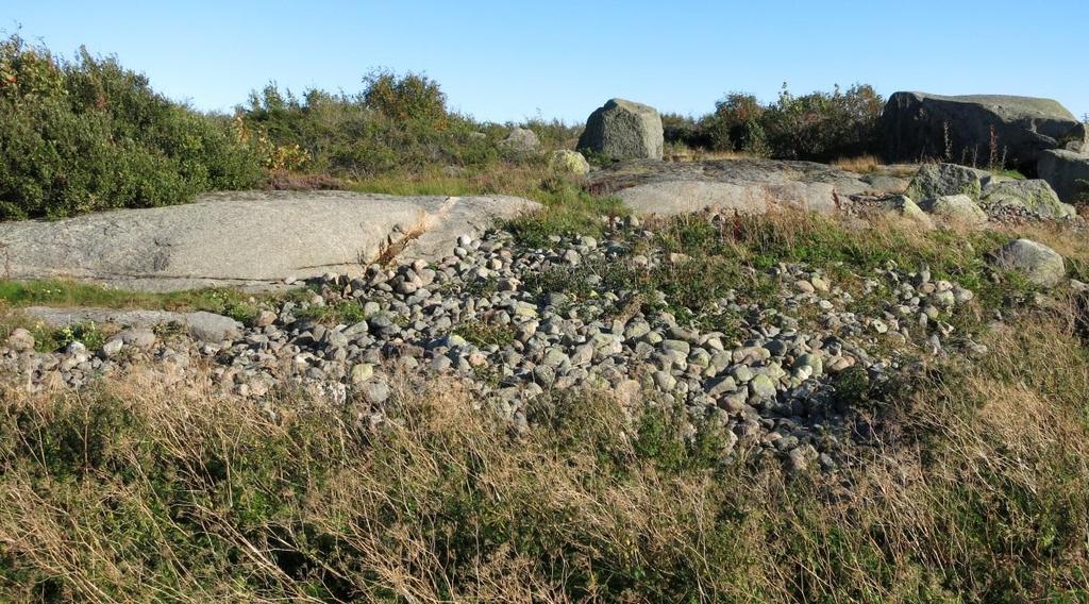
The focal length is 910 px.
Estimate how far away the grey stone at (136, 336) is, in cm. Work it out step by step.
Endpoints: (116, 336), (155, 336)
Actual size ≈ 36.8 cm
Size in pixels = 155 − 116 = 39 px
Depth = focal length × actual size / size in pixels = 910 × 36.8 / 39 = 858.7 cm
